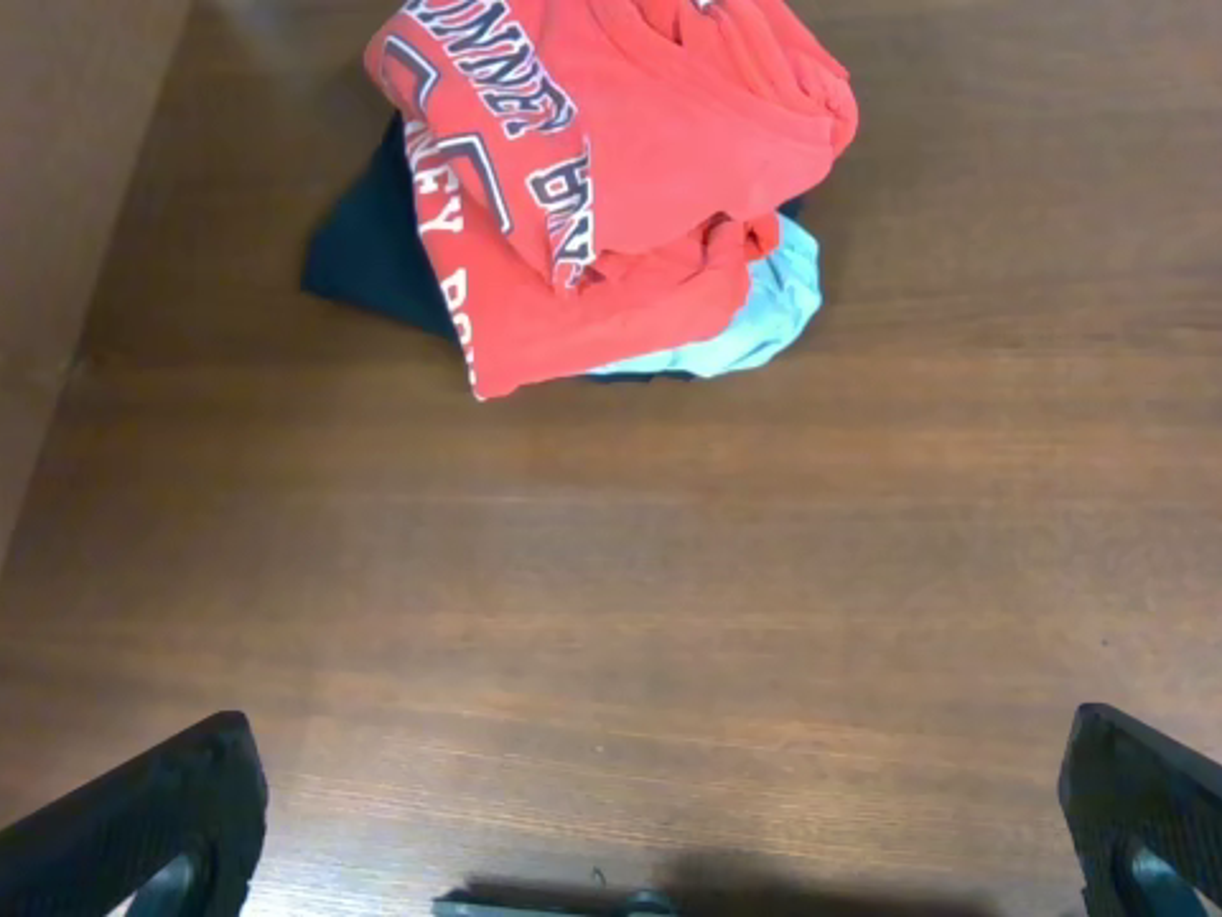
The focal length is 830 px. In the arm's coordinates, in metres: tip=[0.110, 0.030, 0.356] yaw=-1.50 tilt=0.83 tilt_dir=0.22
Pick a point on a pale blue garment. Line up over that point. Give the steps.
Pale blue garment: pixel (782, 301)
Where the gripper would land: (780, 767)
Error right in the picture ≈ 0.013 m
Error up in the picture ≈ 0.258 m
Picture right, in the arm's axes = (cos(yaw), sin(yaw)) = (cos(-1.50), sin(-1.50)) = (0.071, -0.997)
Picture up, in the arm's axes = (-sin(yaw), cos(yaw)) = (0.997, 0.071)
Move = error right · picture right + error up · picture up = 0.013 · (0.071, -0.997) + 0.258 · (0.997, 0.071) = (0.258, 0.005) m
Target = tip + move = (0.110, 0.030) + (0.258, 0.005) = (0.368, 0.035) m
Length of the move = √(0.258² + 0.005²) = 0.258 m
Lined up already (within 0.02 m)? 0.258 ≥ 0.02, so no
